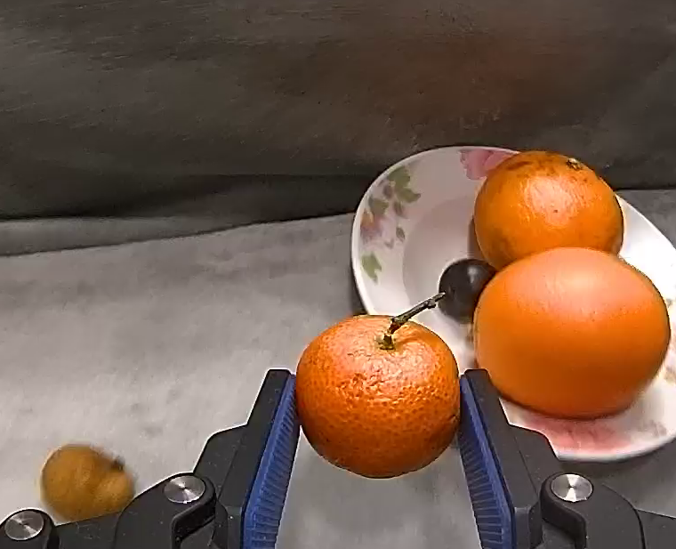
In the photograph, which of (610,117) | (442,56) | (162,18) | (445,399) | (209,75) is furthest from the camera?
(610,117)

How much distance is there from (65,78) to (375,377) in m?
0.153

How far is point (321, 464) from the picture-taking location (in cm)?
18.2

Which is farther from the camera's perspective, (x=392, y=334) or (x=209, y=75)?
(x=209, y=75)

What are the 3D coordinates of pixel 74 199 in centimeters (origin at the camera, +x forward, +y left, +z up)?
(22.5, 11.9, 3.2)

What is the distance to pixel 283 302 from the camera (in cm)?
22.7

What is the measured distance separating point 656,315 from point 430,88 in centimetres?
13.5

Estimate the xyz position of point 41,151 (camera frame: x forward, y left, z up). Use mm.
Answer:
(194, 121, 47)

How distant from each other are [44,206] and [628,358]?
0.246m

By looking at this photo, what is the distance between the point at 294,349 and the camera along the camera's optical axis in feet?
0.698

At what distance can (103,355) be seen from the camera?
195 mm

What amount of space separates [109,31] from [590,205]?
0.659 ft

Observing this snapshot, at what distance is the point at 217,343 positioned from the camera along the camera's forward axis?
0.208 meters

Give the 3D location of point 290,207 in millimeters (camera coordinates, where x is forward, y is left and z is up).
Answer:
(264, 23, 32)

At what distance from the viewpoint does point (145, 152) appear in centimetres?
21.0

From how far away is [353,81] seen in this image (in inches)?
8.30

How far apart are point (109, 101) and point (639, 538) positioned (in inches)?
7.97

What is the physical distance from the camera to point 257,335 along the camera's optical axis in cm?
21.3

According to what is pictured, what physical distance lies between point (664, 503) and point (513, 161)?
16.7cm

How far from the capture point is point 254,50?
7.26 inches

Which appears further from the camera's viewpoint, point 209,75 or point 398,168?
point 398,168

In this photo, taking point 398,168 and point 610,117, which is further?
point 610,117

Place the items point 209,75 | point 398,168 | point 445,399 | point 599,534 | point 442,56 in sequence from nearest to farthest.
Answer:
point 599,534
point 445,399
point 209,75
point 442,56
point 398,168
